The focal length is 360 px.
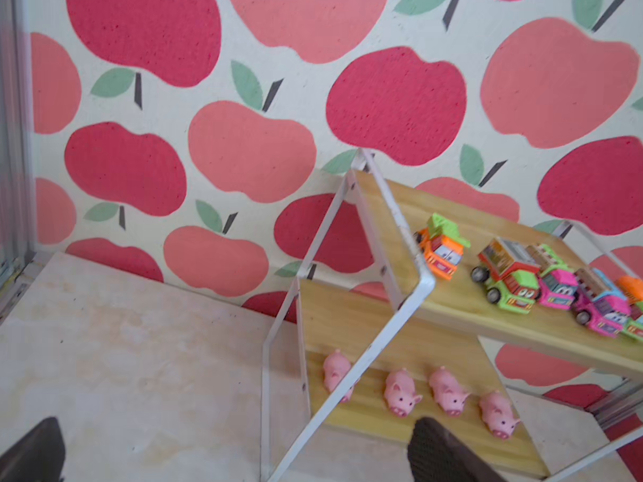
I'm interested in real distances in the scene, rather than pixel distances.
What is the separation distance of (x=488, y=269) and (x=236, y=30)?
1.192 ft

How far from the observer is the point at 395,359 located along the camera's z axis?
498 millimetres

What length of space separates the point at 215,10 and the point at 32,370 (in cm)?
48.9

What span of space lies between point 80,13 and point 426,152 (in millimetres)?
487

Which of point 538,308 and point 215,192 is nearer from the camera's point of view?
point 538,308

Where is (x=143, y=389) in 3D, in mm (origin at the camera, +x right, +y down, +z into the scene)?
(-249, 195, 465)

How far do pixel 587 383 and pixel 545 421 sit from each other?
151mm

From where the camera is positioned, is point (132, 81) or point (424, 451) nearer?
point (424, 451)

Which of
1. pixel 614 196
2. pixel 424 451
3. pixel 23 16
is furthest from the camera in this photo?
pixel 614 196

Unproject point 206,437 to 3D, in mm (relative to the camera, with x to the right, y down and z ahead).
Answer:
(-157, 246, 467)

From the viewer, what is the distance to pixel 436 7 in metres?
0.451

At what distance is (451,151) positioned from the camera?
55.9cm

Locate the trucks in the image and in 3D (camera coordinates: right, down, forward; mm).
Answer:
(509, 276), at (145, 26, 335)

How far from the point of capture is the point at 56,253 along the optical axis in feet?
1.767

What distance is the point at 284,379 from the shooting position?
591 millimetres

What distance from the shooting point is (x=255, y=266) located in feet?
2.060

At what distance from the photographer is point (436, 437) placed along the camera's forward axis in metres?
0.094

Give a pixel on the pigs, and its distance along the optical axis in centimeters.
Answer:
[401, 392], 42.7 centimeters

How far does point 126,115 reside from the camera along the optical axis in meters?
0.446
